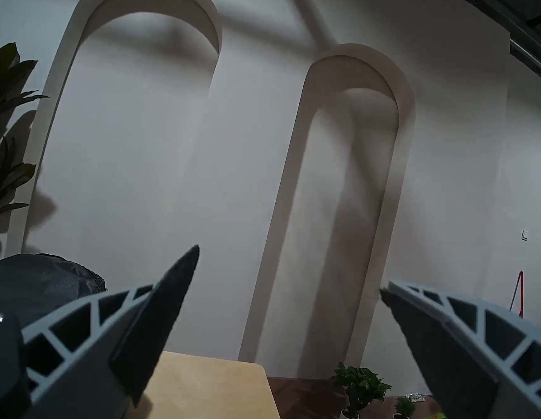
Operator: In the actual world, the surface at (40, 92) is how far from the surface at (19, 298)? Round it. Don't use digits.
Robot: One hundred fifty-four centimetres
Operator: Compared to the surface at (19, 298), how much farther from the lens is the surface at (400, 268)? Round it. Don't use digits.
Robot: One hundred sixty-one centimetres
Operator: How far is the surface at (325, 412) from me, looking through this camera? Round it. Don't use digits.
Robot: One hundred sixty-three centimetres
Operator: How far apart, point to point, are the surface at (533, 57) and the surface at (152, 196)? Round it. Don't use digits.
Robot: Three hundred thirty-nine centimetres
